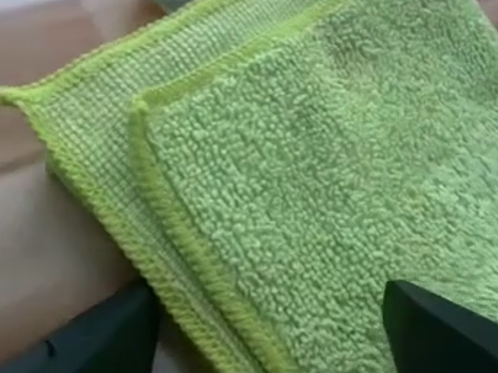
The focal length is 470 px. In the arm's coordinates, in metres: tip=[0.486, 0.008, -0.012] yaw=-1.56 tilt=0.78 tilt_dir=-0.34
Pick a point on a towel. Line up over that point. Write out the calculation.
Towel: pixel (310, 143)
Spot straight below the gripper: (278, 303)
Error right in the image ~ 0.004 m
Error up in the image ~ 0.036 m
Image right, in the arm's axes = (cos(yaw), sin(yaw)) = (cos(-1.56), sin(-1.56)) = (0.011, -1.000)
Image up, in the arm's axes = (-sin(yaw), cos(yaw)) = (1.000, 0.011)
Move = error right * image right + error up * image up = 0.004 * (0.011, -1.000) + 0.036 * (1.000, 0.011) = (0.036, -0.004) m
Target = tip + move = (0.486, 0.008) + (0.036, -0.004) = (0.522, 0.004) m
Length of the move = sqrt(0.036**2 + (-0.004)**2) = 0.036 m
Lined up before moving (within 0.02 m)? 0.036 >= 0.02, so no
